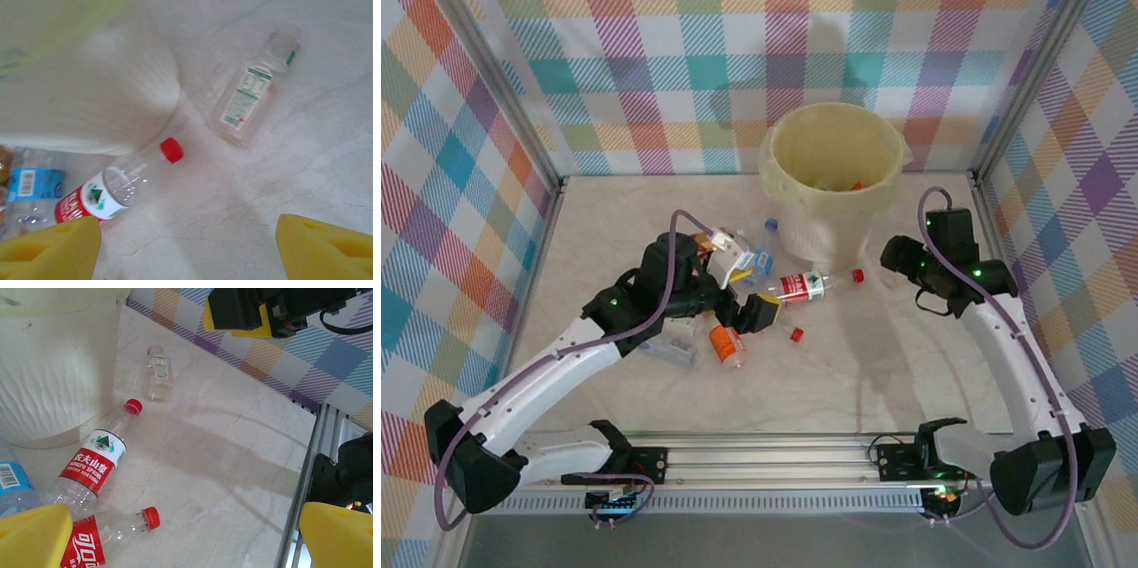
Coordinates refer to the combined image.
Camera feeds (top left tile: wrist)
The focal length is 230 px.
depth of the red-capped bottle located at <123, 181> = 30 cm.
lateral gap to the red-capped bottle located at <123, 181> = 8 cm to the left.
